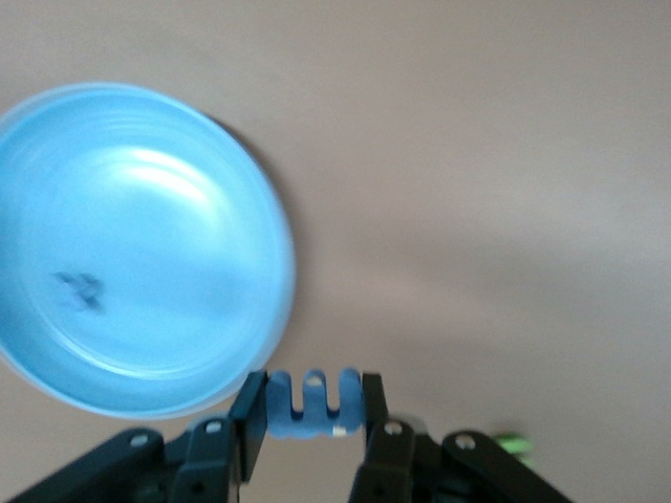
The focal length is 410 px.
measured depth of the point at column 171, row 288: 261 mm
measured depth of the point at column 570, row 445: 281 mm
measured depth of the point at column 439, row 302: 265 mm
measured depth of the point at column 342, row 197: 254 mm
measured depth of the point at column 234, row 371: 249 mm
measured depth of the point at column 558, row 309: 264 mm
